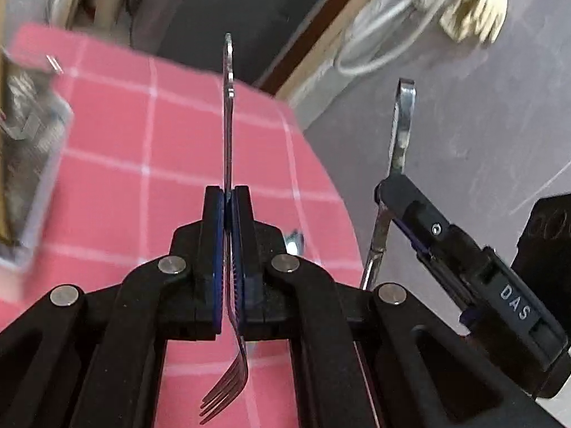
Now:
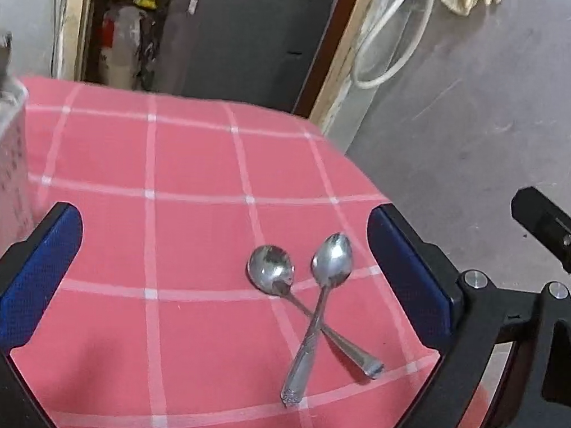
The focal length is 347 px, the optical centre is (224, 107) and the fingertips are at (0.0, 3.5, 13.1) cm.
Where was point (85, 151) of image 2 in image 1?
[90, 119]
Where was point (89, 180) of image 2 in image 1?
[93, 151]
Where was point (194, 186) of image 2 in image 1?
[184, 167]
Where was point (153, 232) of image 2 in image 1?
[146, 211]
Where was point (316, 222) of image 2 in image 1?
[279, 213]
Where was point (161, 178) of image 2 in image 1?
[157, 155]
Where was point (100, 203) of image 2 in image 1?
[102, 176]
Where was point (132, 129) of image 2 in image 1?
[134, 101]
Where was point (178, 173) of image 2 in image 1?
[172, 152]
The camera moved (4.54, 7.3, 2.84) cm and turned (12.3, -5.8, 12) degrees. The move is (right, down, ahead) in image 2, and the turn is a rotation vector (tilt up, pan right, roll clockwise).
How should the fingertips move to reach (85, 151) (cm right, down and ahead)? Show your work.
Same point in image 1: (90, 119)
Lens distortion: small
With the camera's turn undone = (90, 119) rotated by (-12.3, 5.8, -12) degrees = (138, 218)
Shift in y = 218 - 151 = 67 px
Pixels from centre = 218 - 107 = 111 px
Depth = (focal length * move down - pixels from centre * move ahead) / shift = (347 * 7.3 - 111 * 2.84) / 67 = (2533.1 - 315.24) / 67 = 2217.86 / 67 = 33.1 cm
Right of the camera ≈ -14.2 cm
Down from the camera ≈ 4.5 cm
From the fingertips = (right, down, depth) - fingertips = (-14.2, 4.5, 33.1) - (0.0, 3.5, 13.1) = (-14.2, 1.0, 20.0) cm
Is that point where the fingertips would close? no
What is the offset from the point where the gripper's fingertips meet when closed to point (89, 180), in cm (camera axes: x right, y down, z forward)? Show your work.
Same point in image 1: (93, 151)
Lens distortion: small
With the camera's turn undone = (93, 151) rotated by (-12.3, 5.8, -12) degrees = (145, 251)
Shift in y = 251 - 180 = 71 px
Pixels from centre = 251 - 107 = 144 px
Depth = (focal length * move down - pixels from centre * move ahead) / shift = (347 * 7.3 - 144 * 2.84) / 71 = (2533.1 - 408.96) / 71 = 2124.14 / 71 = 29.9 cm
Right of the camera ≈ -12.5 cm
Down from the camera ≈ 6.8 cm
From the fingertips = (right, down, depth) - fingertips = (-12.5, 6.8, 29.9) - (0.0, 3.5, 13.1) = (-12.5, 3.3, 16.8) cm
Is that point where the fingertips would close? no
